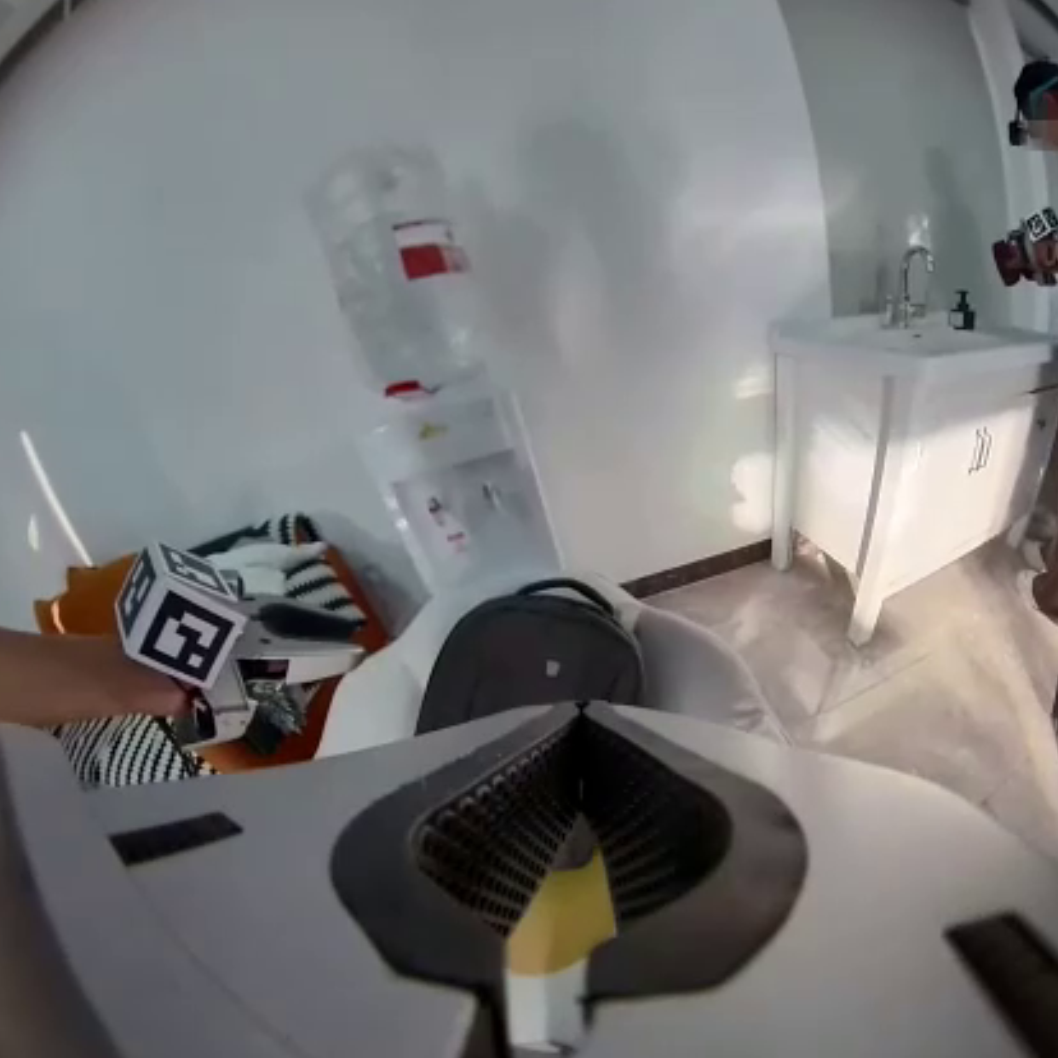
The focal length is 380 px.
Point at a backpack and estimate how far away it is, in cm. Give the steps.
Pixel: (530, 647)
Edge pixels: (436, 663), (631, 636)
Size in pixels = √((631 - 436)² + (663 - 636)²) = 197 px
Physical size ≈ 28.8 cm
Depth = focal length · physical size / size in pixels = 380 · 28.8 / 197 = 55.6 cm
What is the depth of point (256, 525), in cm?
96.5
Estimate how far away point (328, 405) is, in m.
0.87
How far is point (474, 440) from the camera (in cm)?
67.6
